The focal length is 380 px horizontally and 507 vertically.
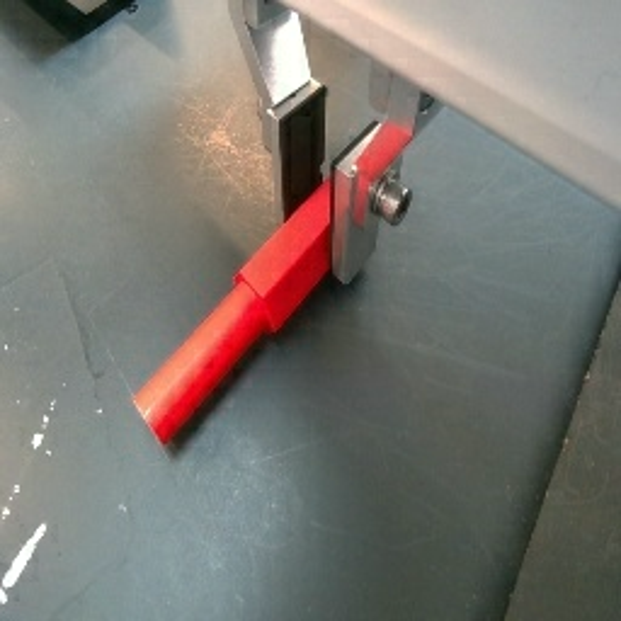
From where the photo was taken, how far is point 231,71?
0.659 feet

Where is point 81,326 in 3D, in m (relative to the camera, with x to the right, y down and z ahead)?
(-0.084, 0.005, 0.143)

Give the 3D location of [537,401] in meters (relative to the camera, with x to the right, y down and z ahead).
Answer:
(0.083, 0.024, 0.133)

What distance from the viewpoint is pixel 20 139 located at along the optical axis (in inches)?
7.10

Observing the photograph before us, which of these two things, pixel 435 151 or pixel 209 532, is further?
pixel 435 151

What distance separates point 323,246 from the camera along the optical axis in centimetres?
14.6

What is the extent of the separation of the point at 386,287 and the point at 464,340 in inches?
1.28

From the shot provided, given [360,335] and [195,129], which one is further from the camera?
[195,129]

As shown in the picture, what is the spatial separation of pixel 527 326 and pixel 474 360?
0.03 meters

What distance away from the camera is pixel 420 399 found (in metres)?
0.13

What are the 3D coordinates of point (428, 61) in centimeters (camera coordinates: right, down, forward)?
(2.3, -3.4, 6.9)

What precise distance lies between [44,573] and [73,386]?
4.5 cm

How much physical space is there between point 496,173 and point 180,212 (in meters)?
0.14

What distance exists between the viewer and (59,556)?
0.371 ft

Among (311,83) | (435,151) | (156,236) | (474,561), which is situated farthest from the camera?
(435,151)

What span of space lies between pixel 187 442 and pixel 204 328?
0.03 metres

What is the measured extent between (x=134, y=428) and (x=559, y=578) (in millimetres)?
131

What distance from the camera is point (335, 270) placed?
14.8 cm

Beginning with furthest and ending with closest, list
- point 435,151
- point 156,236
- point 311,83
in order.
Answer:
point 435,151
point 156,236
point 311,83

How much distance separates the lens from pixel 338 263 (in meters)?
0.14

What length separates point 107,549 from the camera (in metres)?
0.11

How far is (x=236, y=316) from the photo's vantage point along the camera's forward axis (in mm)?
137
